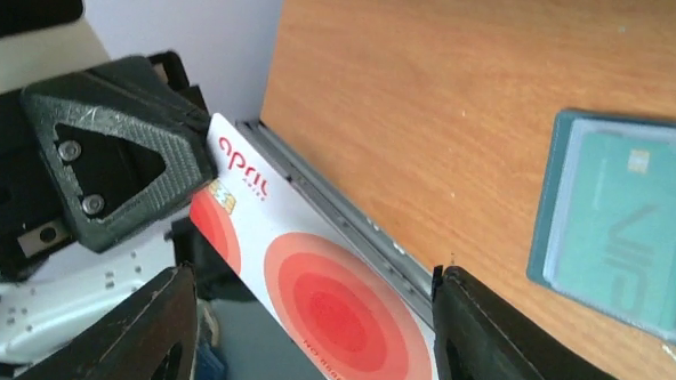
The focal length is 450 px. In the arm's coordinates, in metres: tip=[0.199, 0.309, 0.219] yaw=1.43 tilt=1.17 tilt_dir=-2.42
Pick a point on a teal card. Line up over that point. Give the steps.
Teal card: pixel (624, 215)
Going straight down, the gripper lands at: (372, 285)
Error right in the picture ≈ -0.034 m, after correcting for the viewing angle (in raw pixels, the point is right of the landing spot)
Error up in the picture ≈ 0.016 m
Picture right, in the arm's axes = (cos(yaw), sin(yaw)) = (cos(1.43), sin(1.43)) = (0.140, 0.990)
Picture up, in the arm's axes = (-sin(yaw), cos(yaw)) = (-0.990, 0.140)
Move = error right × picture right + error up × picture up = -0.034 × (0.140, 0.990) + 0.016 × (-0.990, 0.140) = (-0.021, -0.031) m
New position = tip + move = (0.199, 0.309) + (-0.021, -0.031) = (0.178, 0.278) m
Distance to move = √((-0.021)² + (-0.031)²) = 0.037 m
Lined up before the move (within 0.02 m)? 0.037 ≥ 0.02, so no
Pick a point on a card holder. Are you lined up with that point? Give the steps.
Card holder: pixel (545, 203)
Going straight down, the gripper lands at: (372, 285)
Error right in the picture ≈ -0.080 m, after correcting for the viewing angle (in raw pixels, the point is right of the landing spot)
Error up in the picture ≈ 0.024 m
Picture right, in the arm's axes = (cos(yaw), sin(yaw)) = (cos(1.43), sin(1.43)) = (0.140, 0.990)
Picture up, in the arm's axes = (-sin(yaw), cos(yaw)) = (-0.990, 0.140)
Move = error right × picture right + error up × picture up = -0.080 × (0.140, 0.990) + 0.024 × (-0.990, 0.140) = (-0.035, -0.076) m
New position = tip + move = (0.199, 0.309) + (-0.035, -0.076) = (0.164, 0.233) m
Distance to move = √((-0.035)² + (-0.076)²) = 0.084 m
Lined up (within 0.02 m)? 0.084 ≥ 0.02, so no
